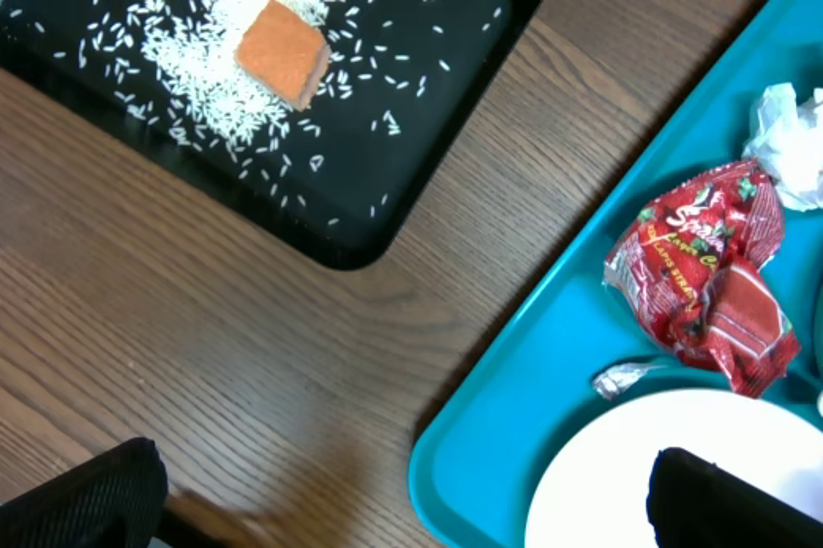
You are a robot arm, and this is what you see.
1. Cropping away the half of the image with the red wrapper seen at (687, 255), which half would be kept, left or right?
left
2. Splitting the image down the middle and listing items per half, on which half's list, left or right, does the red wrapper not appear?
left
